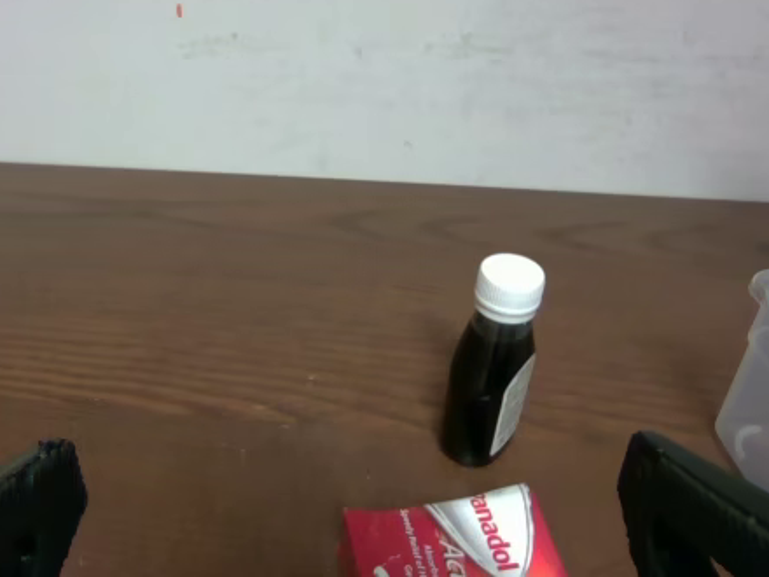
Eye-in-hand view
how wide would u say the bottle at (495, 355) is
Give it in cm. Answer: Roughly 3.8 cm.
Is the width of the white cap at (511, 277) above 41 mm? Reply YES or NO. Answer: NO.
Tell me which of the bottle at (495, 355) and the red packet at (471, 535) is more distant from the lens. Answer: The bottle.
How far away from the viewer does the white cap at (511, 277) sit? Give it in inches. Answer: Roughly 10.1 in.
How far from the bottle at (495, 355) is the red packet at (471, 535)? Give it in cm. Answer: Roughly 8.0 cm.
